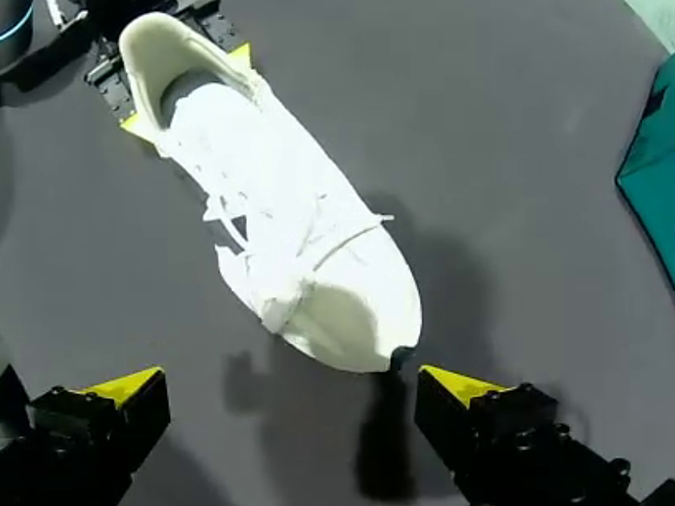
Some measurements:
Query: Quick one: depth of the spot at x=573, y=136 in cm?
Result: 28.2 centimeters
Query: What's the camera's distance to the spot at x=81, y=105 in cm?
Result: 28.7 centimeters
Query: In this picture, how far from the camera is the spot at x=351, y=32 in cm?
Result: 29.4 centimeters
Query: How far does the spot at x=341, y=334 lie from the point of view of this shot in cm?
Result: 20.0 centimeters
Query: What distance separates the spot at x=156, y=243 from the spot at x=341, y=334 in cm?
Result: 17.8 centimeters
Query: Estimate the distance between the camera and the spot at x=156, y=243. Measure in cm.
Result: 26.8 centimeters
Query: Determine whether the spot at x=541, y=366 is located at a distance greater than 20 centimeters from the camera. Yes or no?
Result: Yes
